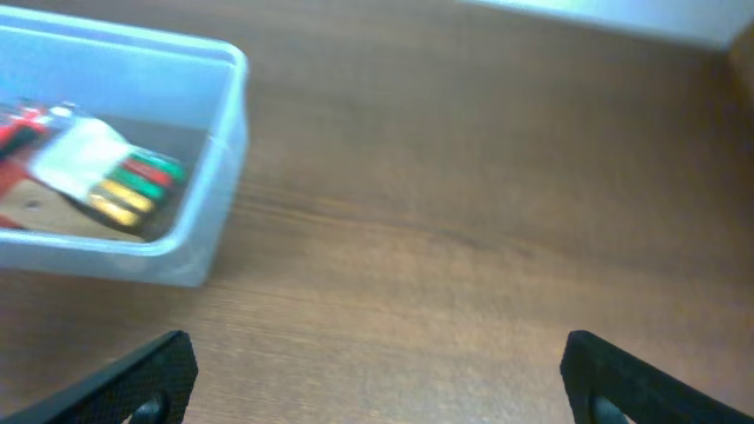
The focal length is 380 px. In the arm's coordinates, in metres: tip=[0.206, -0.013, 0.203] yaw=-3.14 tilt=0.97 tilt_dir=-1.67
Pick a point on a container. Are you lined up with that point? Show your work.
Container: pixel (156, 78)
Going straight down, the gripper lands at: (329, 407)
Gap right in the picture: about -0.171 m
Gap up in the picture: about 0.247 m
Picture right, in the arm's axes = (cos(yaw), sin(yaw)) = (cos(-3.14), sin(-3.14)) = (-1.000, -0.002)
Picture up, in the arm's axes = (-sin(yaw), cos(yaw)) = (0.002, -1.000)
Move = gap right * picture right + gap up * picture up = -0.171 * (-1.000, -0.002) + 0.247 * (0.002, -1.000) = (0.171, -0.247) m
New position = tip + move = (0.206, -0.013) + (0.171, -0.247) = (0.377, -0.260) m
Length of the move = sqrt(0.171^2 + (-0.247)^2) = 0.300 m
Lined up (within 0.02 m)? 0.300 >= 0.02, so no
